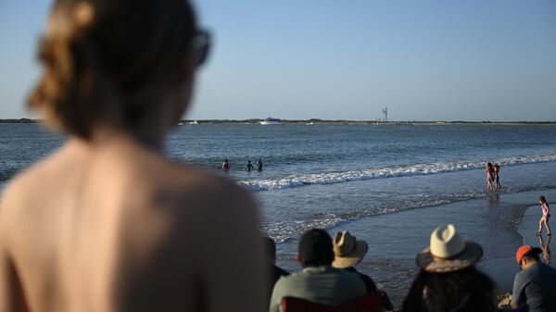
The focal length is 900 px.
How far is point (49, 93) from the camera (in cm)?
261.2
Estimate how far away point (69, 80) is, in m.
2.59
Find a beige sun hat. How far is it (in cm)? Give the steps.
Position in the image: (448, 252)
Edge pixels: (417, 255), (482, 247)
Size in the image = √((482 - 417)² + (255 - 247)²) = 65 px
Actual size ≈ 34.7 cm
Distance = focal length × actual size / size in the image = 900 × 34.7 / 65 = 480.5 cm
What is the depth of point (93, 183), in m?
2.60
